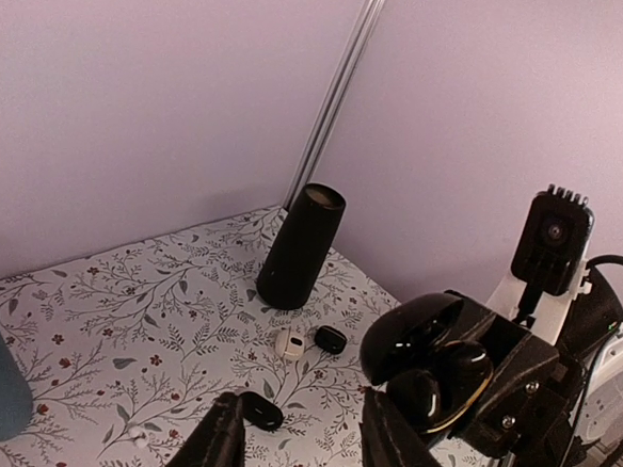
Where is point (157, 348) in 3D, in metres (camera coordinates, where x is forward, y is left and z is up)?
(0.460, 0.214, -0.161)

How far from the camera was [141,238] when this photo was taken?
2.032 ft

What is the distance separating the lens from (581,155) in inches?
20.37

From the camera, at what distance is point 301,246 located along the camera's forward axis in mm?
554

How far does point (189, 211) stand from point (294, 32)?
1.300ft

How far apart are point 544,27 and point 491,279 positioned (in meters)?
0.504

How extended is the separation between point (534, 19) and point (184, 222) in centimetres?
78.1

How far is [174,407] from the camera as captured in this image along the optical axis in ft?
1.312

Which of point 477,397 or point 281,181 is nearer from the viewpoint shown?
point 477,397

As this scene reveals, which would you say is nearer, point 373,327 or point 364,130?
point 373,327

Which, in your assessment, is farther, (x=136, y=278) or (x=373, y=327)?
(x=136, y=278)

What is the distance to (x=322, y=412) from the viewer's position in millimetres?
478

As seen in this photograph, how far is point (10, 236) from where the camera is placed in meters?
0.400

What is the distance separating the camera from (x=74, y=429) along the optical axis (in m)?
0.318

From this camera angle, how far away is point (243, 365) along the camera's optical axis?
0.498 meters

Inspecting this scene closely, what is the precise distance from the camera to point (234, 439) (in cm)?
8.3

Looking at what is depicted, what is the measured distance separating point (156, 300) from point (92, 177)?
0.213 m

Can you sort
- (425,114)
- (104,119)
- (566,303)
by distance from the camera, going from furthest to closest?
1. (425,114)
2. (104,119)
3. (566,303)

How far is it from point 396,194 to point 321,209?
12.04 inches

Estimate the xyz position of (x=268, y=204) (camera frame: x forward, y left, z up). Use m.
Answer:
(0.876, 0.105, 0.071)

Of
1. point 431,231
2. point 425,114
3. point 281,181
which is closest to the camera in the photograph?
point 425,114

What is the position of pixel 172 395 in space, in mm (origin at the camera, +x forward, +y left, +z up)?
(413, 177, -209)

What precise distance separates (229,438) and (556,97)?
70.3cm
